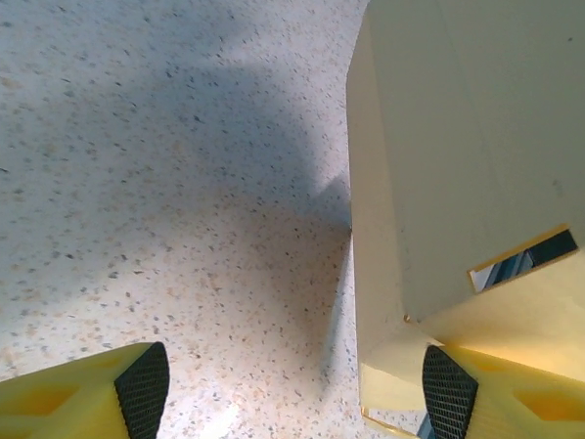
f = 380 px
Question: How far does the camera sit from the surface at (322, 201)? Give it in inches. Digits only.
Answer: 11.8

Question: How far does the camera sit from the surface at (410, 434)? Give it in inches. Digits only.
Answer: 11.3

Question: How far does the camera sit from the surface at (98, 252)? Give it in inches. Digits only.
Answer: 7.1

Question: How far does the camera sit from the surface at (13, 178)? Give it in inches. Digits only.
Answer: 6.5

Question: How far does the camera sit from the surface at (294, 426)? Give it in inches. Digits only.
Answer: 8.9

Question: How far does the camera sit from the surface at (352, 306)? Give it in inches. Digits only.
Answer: 11.4

